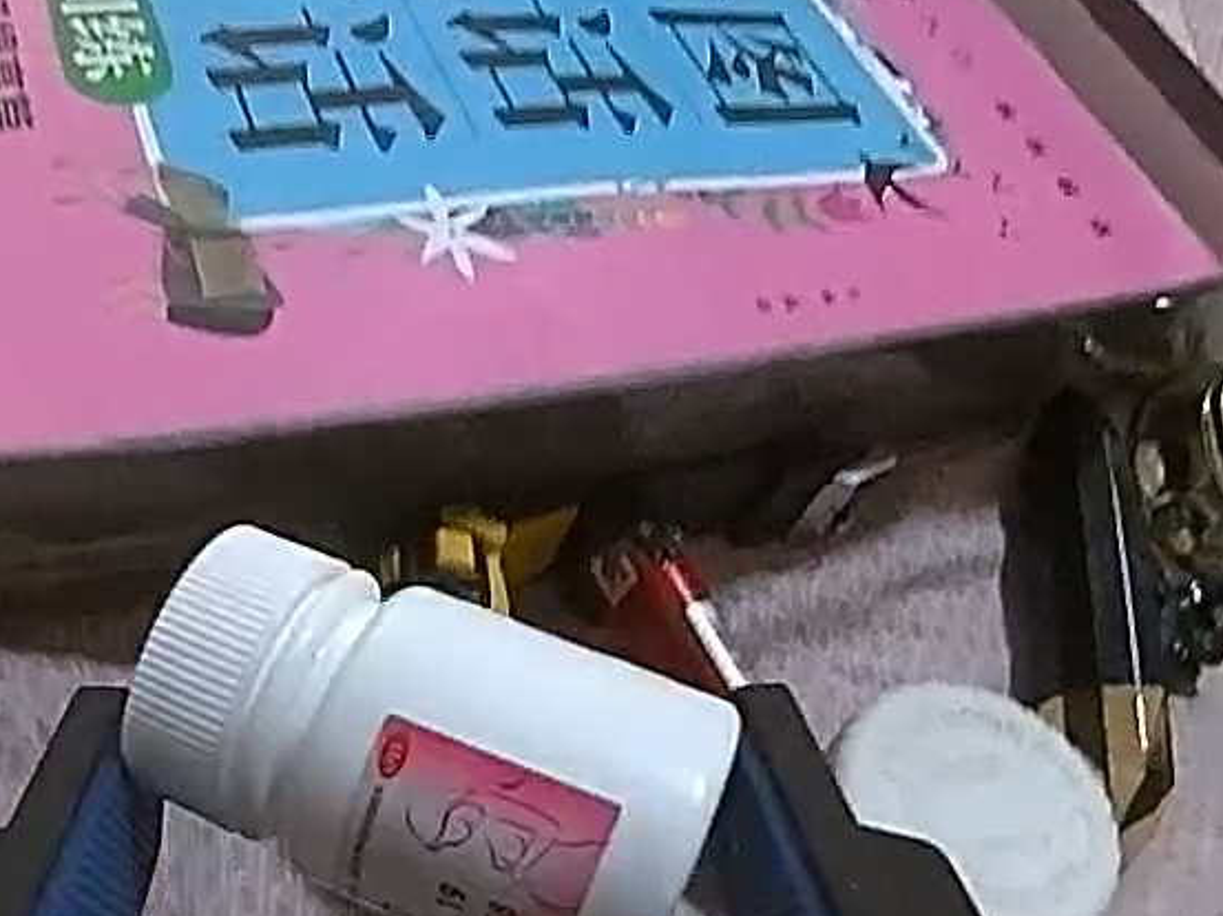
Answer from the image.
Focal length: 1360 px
Suppose a hand passes sideways just in front of the lens, blocking the pink book later than the red tube. From which side, right or left, did it enter? -> right
Which side of the red tube, left or right from the camera's view, is farther from the pink book for a hand to reach in? -> right
Moving straight from the camera at a steady speed, which of the red tube or the white pill bottle at (430, 771) would be reached later? -> the red tube
